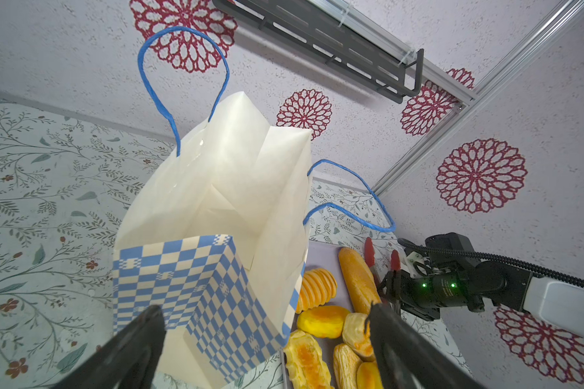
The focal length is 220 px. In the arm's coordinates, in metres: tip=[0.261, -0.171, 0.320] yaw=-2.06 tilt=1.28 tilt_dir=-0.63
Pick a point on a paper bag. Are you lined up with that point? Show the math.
Paper bag: at (211, 243)
Where the gripper would land if lowered vertically: below the picture
Gap right in the picture ~ -0.023 m
Gap up in the picture ~ 0.059 m
Picture right, in the arm's axes = (cos(yaw), sin(yaw)) = (cos(-2.06), sin(-2.06)) = (-0.470, -0.883)
Picture up, in the arm's axes = (-sin(yaw), cos(yaw)) = (0.883, -0.470)
Move = gap right * picture right + gap up * picture up = -0.023 * (-0.470, -0.883) + 0.059 * (0.883, -0.470) = (0.063, -0.007) m
Goal = tip + move = (0.261, -0.171) + (0.063, -0.007) = (0.324, -0.178) m
Distance to move = sqrt(0.063**2 + (-0.007)**2) = 0.063 m
Lined up (within 0.02 m)? 0.063 >= 0.02, so no
